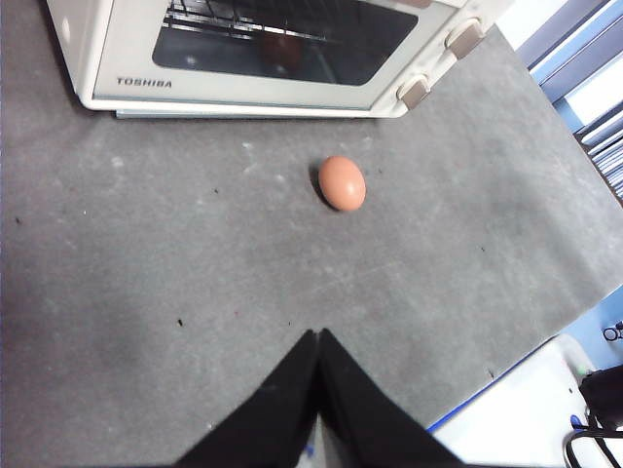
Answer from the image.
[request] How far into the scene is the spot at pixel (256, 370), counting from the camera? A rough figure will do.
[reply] 33 cm
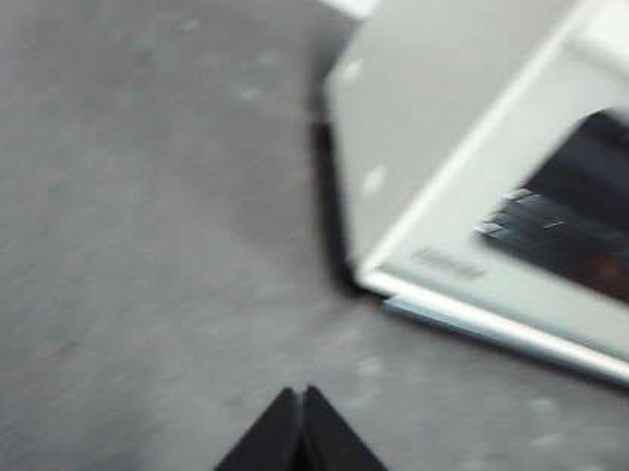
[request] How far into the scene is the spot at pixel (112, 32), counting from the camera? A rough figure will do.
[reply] 46 cm
